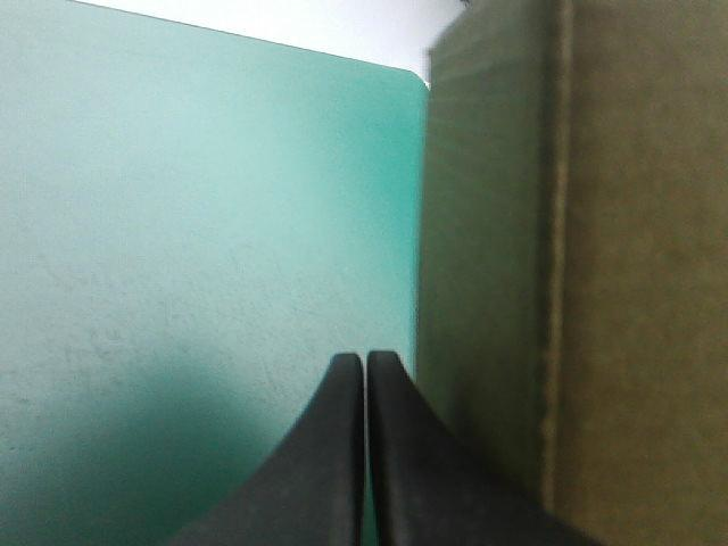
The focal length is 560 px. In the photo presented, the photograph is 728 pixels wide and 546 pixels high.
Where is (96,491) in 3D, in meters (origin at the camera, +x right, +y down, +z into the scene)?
(-0.156, 0.147, 0.337)

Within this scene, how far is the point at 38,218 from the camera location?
1.309 feet

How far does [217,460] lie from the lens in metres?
0.395

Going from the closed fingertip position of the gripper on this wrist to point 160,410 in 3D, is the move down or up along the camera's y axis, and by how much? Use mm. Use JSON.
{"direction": "down", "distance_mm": 81}

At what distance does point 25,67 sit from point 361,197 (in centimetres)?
36.2

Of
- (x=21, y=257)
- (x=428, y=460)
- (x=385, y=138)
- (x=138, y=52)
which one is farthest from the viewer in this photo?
(x=385, y=138)

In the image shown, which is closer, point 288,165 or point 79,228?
point 79,228

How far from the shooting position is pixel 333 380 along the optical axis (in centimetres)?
10.1

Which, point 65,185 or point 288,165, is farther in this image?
point 288,165

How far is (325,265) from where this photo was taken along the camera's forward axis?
0.572 meters

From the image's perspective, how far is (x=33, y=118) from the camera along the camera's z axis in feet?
1.435

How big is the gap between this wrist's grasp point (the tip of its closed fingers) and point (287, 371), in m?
0.368

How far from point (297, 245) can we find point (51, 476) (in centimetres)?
29.4

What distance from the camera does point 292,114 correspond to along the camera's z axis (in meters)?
0.678

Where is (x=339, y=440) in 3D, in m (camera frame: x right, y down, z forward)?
(-0.003, 0.028, 0.082)

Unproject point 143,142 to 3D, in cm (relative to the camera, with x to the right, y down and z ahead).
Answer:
(-19.0, -9.1, 50.0)

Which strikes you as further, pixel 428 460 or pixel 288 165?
pixel 288 165

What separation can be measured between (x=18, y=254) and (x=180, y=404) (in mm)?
147

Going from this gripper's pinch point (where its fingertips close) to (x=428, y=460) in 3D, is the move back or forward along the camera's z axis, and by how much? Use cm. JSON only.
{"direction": "back", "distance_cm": 4.3}

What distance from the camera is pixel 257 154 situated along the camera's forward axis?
0.596m

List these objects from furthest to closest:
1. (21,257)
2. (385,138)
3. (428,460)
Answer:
(385,138), (21,257), (428,460)

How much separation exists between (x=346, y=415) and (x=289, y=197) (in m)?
0.514

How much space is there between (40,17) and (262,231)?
263 millimetres

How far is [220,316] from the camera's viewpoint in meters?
0.457

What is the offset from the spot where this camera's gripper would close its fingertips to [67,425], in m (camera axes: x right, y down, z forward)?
(-0.178, 0.078, 0.224)

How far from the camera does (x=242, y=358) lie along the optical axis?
0.451 m

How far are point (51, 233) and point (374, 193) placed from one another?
1.280ft
